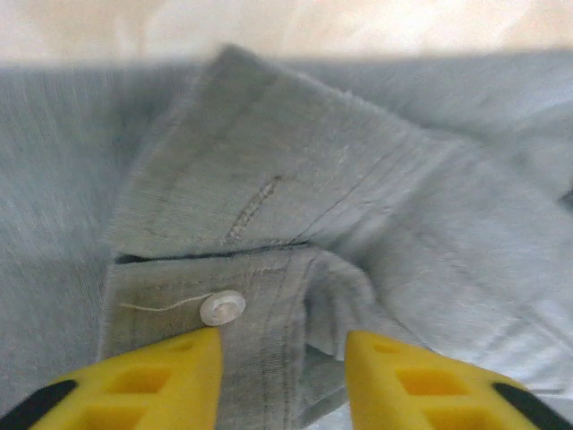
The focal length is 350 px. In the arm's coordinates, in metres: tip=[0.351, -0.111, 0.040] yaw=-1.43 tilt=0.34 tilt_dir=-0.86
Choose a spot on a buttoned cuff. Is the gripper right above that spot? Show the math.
Buttoned cuff: at (260, 215)
Going straight down, the gripper lands at: (276, 331)
Offset right in the picture: about -0.004 m
Offset up in the picture: about 0.035 m
Picture right, in the arm's axes = (cos(yaw), sin(yaw)) = (cos(-1.43), sin(-1.43)) = (0.140, -0.990)
Picture up, in the arm's axes = (-sin(yaw), cos(yaw)) = (0.990, 0.140)
Move = offset right * picture right + offset up * picture up = -0.004 * (0.140, -0.990) + 0.035 * (0.990, 0.140) = (0.034, 0.009) m
New position = tip + move = (0.351, -0.111) + (0.034, 0.009) = (0.385, -0.102) m
Length of the move = sqrt(0.034^2 + 0.009^2) = 0.035 m
Lined up (within 0.02 m)? 0.035 >= 0.02, so no
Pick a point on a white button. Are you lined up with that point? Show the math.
White button: at (221, 306)
Going straight down, the gripper lands at: (276, 331)
Offset right in the picture: about -0.014 m
Offset up in the picture: about 0.012 m
Picture right, in the arm's axes = (cos(yaw), sin(yaw)) = (cos(-1.43), sin(-1.43)) = (0.140, -0.990)
Picture up, in the arm's axes = (-sin(yaw), cos(yaw)) = (0.990, 0.140)
Move = offset right * picture right + offset up * picture up = -0.014 * (0.140, -0.990) + 0.012 * (0.990, 0.140) = (0.010, 0.016) m
New position = tip + move = (0.351, -0.111) + (0.010, 0.016) = (0.361, -0.095) m
Length of the move = sqrt(0.010^2 + 0.016^2) = 0.019 m
Lined up (within 0.02 m)? 0.019 < 0.02, so yes
